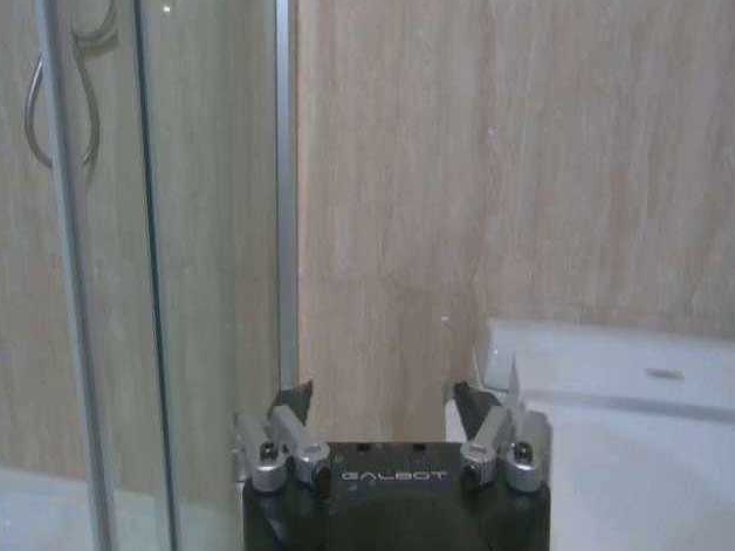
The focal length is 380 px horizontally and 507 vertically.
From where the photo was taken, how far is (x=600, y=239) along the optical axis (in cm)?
69.7

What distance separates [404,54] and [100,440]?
2.068 ft

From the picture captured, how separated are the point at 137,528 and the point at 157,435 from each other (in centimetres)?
8.0

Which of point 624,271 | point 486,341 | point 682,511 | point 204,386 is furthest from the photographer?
point 624,271

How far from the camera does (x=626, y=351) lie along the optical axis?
1.769 feet

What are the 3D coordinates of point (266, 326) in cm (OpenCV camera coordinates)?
(-19.9, 7.6, 74.6)

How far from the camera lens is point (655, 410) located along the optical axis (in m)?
0.448

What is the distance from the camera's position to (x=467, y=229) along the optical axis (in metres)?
0.729

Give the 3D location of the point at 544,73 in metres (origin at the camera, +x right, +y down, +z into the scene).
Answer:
(0.311, -0.266, 0.663)

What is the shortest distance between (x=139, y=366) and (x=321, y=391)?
433mm

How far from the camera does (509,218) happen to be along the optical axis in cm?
71.4

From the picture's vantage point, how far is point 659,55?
63.4cm

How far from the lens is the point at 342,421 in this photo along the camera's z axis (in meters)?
0.827

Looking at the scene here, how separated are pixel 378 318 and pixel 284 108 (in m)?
0.356

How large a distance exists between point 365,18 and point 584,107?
16.03 inches

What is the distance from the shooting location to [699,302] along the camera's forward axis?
68.9 centimetres

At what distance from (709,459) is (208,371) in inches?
25.07

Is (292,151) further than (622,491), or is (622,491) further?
(292,151)

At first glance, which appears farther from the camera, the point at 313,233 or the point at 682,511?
the point at 313,233

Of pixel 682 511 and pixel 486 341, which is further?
pixel 486 341

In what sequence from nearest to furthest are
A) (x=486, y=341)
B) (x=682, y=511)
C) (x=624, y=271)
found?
(x=682, y=511) → (x=486, y=341) → (x=624, y=271)

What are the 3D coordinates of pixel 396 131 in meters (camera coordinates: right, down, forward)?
(0.054, -0.203, 0.718)

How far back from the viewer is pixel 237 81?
0.635 meters
